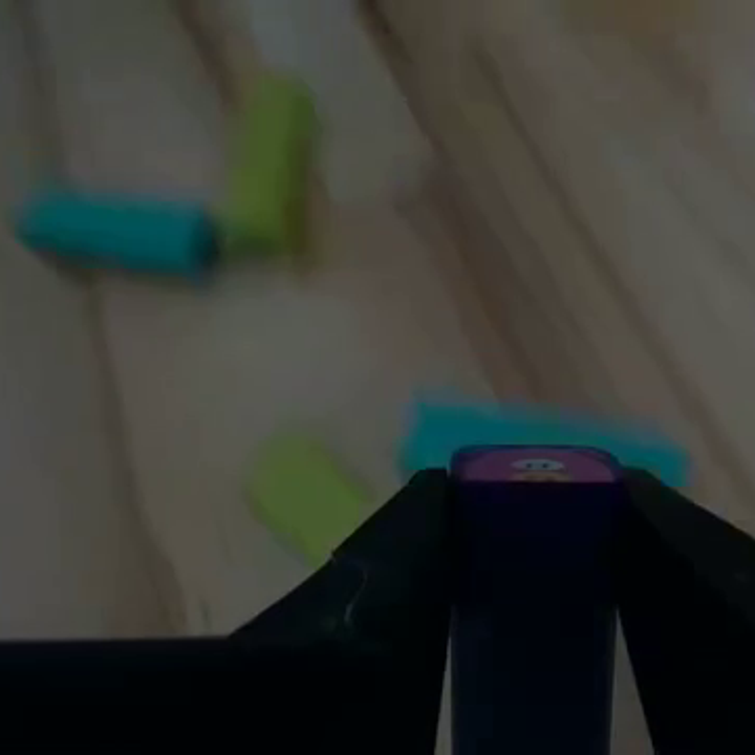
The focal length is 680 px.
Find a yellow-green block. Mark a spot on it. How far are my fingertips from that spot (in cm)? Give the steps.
Where the fingertips would meet: at (532, 499), depth ≈ 10.9 cm
Yellow-green block: at (307, 500), depth ≈ 18.9 cm
Ahead = object depth - fingertip depth = 18.9 - 10.9 = 8.0 cm
Right of the fingertips ≈ -5.5 cm
Down from the fingertips ≈ 1.4 cm
Straight-line distance = √(ahead² + right² + down²) = √(8.0² + (-5.5)² + 1.4²) = 9.8 cm
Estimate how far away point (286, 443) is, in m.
0.20
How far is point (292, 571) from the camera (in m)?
0.19
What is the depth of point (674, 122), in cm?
23.9
